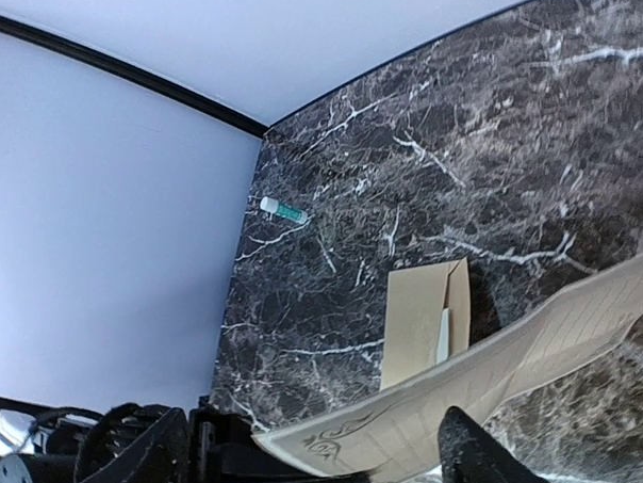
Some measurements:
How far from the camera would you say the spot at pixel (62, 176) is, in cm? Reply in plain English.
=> The depth is 64.9 centimeters.
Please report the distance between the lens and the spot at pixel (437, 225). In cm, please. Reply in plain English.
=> Its depth is about 44.5 centimeters.
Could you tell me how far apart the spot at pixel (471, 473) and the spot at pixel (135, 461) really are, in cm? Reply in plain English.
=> ~7.8 centimeters
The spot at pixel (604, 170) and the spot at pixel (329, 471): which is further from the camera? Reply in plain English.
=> The spot at pixel (604, 170), I'd say.
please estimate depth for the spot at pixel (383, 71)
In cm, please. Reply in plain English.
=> 61.2 centimeters.
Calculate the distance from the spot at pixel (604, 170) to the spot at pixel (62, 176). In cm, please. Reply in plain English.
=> About 92.6 centimeters, straight-line.
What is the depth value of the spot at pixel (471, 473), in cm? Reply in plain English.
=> I'd estimate 7.1 centimeters.
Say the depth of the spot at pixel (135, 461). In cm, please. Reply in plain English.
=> I'd say 6.3 centimeters.
